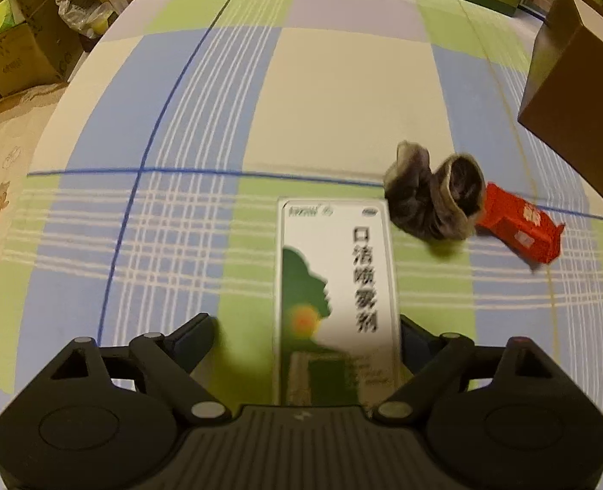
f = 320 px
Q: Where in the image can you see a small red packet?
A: 521,227
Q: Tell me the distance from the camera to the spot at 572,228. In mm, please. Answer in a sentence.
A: Relative to the camera, the spot at 572,228 sits at a depth of 187mm.
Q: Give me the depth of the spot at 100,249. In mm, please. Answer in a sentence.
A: The image puts the spot at 100,249 at a depth of 175mm.
